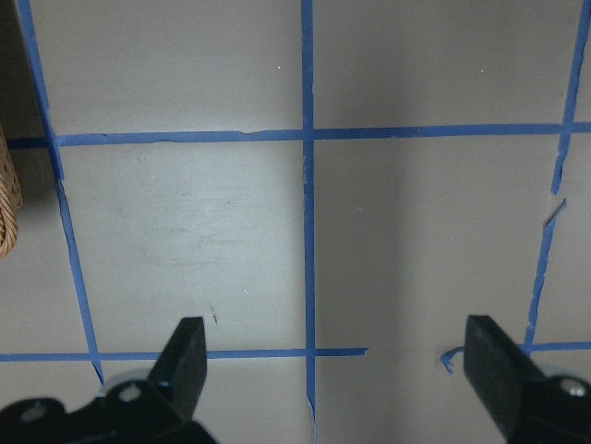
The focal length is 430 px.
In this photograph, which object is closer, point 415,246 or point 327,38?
point 327,38

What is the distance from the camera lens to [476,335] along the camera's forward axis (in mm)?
134

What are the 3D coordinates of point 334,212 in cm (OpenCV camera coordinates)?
(3.1, -0.8, 42.7)

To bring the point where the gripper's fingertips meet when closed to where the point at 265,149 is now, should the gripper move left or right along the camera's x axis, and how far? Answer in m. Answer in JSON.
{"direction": "left", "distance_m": 0.047}

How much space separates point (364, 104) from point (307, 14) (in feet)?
0.300

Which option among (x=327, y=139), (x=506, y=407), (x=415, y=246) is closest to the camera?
(x=506, y=407)

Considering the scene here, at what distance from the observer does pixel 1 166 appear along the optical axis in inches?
13.97

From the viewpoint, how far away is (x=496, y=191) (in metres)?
0.420

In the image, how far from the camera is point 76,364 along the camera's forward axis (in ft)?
1.588

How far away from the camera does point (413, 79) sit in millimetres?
386

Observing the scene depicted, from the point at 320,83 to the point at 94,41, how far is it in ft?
0.656

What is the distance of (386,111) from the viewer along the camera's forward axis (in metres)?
0.395

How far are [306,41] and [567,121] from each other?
25.1 centimetres

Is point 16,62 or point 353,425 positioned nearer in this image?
point 16,62

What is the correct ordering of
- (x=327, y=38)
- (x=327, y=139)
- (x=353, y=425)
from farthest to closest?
1. (x=353, y=425)
2. (x=327, y=139)
3. (x=327, y=38)

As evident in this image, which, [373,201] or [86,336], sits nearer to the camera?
[373,201]

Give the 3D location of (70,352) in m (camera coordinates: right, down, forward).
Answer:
(-0.258, 0.147, 0.479)

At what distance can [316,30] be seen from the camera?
372 mm

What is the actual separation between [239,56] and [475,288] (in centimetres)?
32.8

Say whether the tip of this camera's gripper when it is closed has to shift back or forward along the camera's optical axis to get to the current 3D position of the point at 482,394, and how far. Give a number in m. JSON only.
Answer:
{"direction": "back", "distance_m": 0.029}

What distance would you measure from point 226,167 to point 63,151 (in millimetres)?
154

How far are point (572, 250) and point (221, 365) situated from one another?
15.52 inches

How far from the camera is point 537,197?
42.2 cm

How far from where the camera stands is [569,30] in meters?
0.372

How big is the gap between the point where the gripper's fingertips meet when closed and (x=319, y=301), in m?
0.304

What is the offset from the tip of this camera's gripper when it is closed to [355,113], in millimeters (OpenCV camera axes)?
(37, -137, 236)

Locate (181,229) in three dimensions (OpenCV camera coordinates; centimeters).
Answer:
(-12.2, 0.9, 43.2)
